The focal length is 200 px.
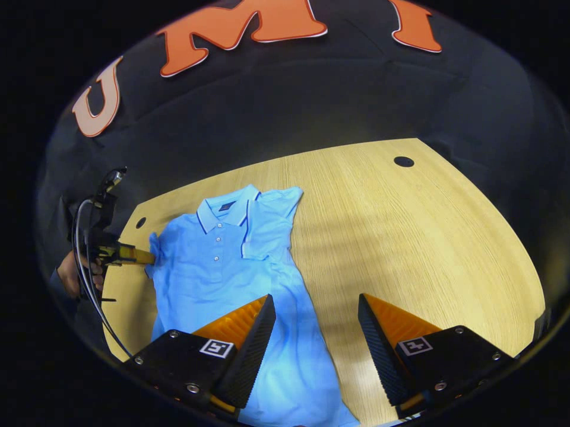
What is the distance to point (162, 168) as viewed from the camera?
488 millimetres

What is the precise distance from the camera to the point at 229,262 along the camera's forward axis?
0.309 m

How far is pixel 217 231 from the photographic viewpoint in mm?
369

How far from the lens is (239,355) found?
0.215ft

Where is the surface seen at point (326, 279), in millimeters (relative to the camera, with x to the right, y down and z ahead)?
(56, 106, 248)

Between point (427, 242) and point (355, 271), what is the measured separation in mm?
131

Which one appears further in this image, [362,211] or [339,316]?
[362,211]

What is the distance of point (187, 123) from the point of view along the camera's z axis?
14.78 inches

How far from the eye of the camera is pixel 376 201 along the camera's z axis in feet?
1.069

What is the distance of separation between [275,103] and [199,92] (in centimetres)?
18.1

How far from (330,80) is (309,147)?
22.9cm

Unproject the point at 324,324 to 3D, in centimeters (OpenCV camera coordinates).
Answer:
(4.5, 16.3, 20.2)

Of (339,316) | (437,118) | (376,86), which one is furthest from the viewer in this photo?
(437,118)

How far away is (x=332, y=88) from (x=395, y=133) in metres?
0.254

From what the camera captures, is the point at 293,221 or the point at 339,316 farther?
the point at 293,221

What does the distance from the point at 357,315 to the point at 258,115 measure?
1.575 feet

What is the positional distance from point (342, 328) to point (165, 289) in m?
0.328

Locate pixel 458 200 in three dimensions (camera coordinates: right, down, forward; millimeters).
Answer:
(347, -35, 266)

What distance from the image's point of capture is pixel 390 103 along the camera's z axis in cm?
35.4

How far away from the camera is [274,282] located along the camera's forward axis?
26.0 cm

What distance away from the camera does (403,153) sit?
42.0 cm

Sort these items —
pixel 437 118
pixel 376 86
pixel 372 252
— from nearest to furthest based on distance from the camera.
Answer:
1. pixel 372 252
2. pixel 376 86
3. pixel 437 118

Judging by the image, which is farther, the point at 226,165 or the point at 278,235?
the point at 226,165
